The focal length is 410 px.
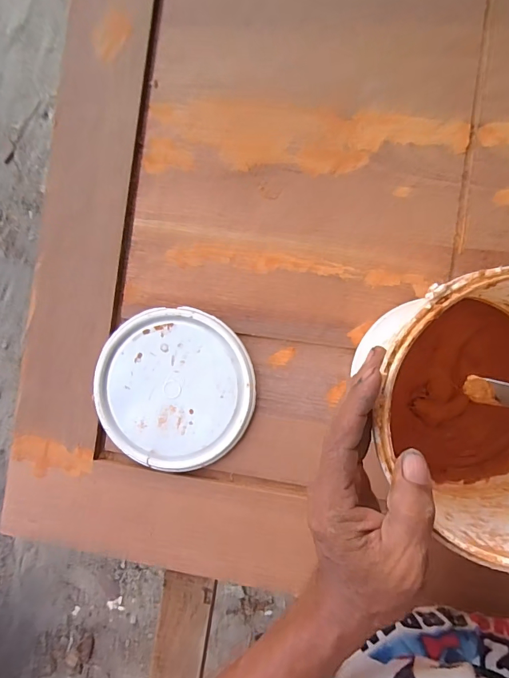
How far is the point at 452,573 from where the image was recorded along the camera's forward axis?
16.14 inches

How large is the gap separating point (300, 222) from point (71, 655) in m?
1.675

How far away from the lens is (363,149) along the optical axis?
0.438 meters

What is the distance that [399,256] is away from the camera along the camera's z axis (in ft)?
1.415

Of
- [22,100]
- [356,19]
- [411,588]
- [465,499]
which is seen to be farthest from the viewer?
[22,100]

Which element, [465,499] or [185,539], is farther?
[185,539]

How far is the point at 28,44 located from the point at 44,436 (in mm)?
1562

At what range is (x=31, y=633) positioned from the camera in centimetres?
143.8

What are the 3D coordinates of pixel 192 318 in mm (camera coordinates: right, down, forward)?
(-68, -22, 447)

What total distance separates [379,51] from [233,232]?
9.74 inches

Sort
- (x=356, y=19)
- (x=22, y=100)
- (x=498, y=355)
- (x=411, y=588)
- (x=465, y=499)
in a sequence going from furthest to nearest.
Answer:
1. (x=22, y=100)
2. (x=356, y=19)
3. (x=498, y=355)
4. (x=465, y=499)
5. (x=411, y=588)

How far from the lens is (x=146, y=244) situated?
1.531 ft

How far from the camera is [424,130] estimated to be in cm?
42.9

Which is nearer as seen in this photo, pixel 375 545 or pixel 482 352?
pixel 375 545

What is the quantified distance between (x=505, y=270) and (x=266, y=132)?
0.310 metres

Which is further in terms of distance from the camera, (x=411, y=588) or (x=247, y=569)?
(x=247, y=569)

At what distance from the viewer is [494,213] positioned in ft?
1.373

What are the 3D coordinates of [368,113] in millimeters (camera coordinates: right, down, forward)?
(123, -243, 437)

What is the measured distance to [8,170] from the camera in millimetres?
1438

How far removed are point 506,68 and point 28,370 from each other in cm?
61.7

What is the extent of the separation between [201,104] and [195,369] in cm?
29.8

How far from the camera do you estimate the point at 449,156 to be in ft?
1.397

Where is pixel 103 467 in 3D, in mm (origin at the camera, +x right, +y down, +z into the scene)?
(-173, 147, 465)
